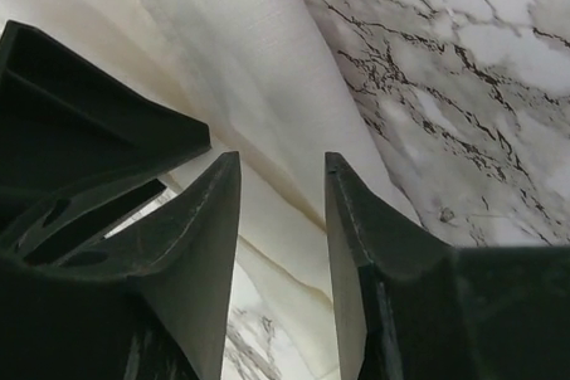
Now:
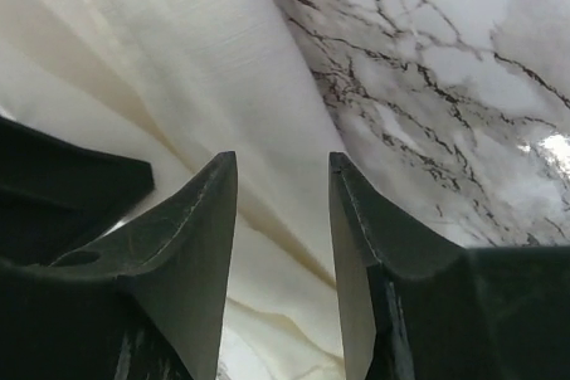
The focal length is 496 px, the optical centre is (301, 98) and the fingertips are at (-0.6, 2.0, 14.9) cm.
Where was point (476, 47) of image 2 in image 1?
[513, 22]
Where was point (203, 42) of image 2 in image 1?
[232, 31]
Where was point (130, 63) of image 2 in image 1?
[175, 59]
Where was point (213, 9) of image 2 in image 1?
out of view
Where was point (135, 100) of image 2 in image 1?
[180, 94]
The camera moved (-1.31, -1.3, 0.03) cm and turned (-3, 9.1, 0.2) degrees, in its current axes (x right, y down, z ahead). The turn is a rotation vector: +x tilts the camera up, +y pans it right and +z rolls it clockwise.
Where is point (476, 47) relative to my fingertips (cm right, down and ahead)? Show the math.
In image 1: (513, 22)
Lens distortion: small
With the camera's turn undone = (513, 22) rotated by (3, -9.1, -0.2) degrees = (426, -1)
Disparity in x = 426 - 476 = -50 px
Pixels from centre = 426 - 301 = 125 px
Depth = (focal length * move right - pixels from centre * move ahead) / disparity = (496 * (-1.31) - 125 * 0.03) / (-50) = (-649.76 - 3.75) / (-50) = -653.51 / (-50) = 13.1 cm
Right of the camera = (x - centre x) * depth / focal length = (476 - 301) * 13.1 / 496 = 4.6 cm
Down from the camera = (y - centre y) * depth / focal length = (47 - 98) * 13.1 / 496 = -1.3 cm
From the fingertips = (right, down, depth) - fingertips = (4.6, -1.3, 13.1) - (-0.6, 2.0, 14.9) = (5.2, -3.3, -1.8) cm
Is that point where the fingertips would close? no
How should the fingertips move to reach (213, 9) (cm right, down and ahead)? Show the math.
In image 1: out of view, so can't triangulate
Estimated depth: about 15.4 cm
Right of the camera = (x - centre x) * depth / focal length = (213 - 301) * 15.4 / 496 = -2.7 cm
Down from the camera = (y - centre y) * depth / focal length = (9 - 98) * 15.4 / 496 = -2.8 cm
From the fingertips = (right, down, depth) - fingertips = (-2.7, -2.8, 15.4) - (-0.6, 2.0, 14.9) = (-2.1, -4.8, 0.5) cm
Is that point where the fingertips would close? no
